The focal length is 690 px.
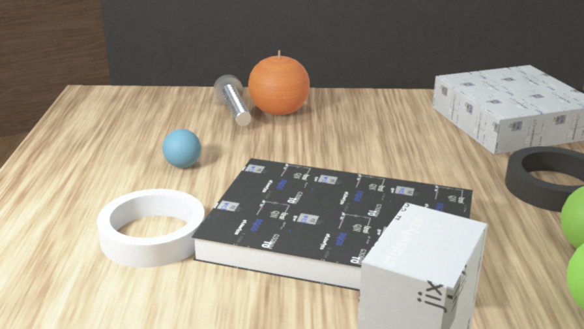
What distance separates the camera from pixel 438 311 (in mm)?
400

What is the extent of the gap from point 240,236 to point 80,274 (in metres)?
0.141

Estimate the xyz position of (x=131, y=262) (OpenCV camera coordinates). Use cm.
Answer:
(-14.0, 8.6, 60.4)

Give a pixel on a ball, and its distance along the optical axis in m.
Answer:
(181,148), 0.744 m

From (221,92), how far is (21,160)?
270 mm

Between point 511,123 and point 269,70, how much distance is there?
11.69 inches

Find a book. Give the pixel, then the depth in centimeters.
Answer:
(311, 220), 63.0 centimeters

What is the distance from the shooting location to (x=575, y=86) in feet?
4.144

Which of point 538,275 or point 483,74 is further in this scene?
point 483,74

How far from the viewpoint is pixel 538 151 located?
76.1 centimetres

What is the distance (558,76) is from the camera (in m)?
1.254

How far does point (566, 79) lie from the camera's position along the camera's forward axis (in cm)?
125.7

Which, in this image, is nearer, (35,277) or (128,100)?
(35,277)

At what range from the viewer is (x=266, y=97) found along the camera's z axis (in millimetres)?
864

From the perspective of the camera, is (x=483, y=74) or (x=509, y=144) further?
(x=483, y=74)

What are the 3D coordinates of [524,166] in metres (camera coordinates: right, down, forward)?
(0.255, 0.002, 0.759)

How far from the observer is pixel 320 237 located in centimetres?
60.5

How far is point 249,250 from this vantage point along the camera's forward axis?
1.952 feet

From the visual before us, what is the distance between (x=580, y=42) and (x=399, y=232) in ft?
3.077
